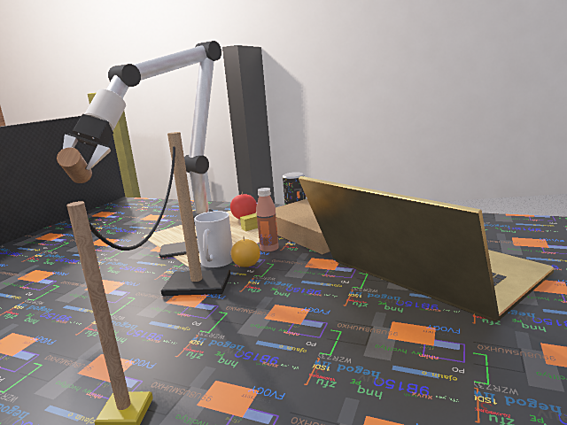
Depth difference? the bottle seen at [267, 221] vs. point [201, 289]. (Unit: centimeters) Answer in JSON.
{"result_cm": 16.4}

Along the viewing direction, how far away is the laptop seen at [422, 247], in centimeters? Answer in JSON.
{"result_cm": 68.3}

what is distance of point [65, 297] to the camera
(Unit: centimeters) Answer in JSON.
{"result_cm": 86.8}

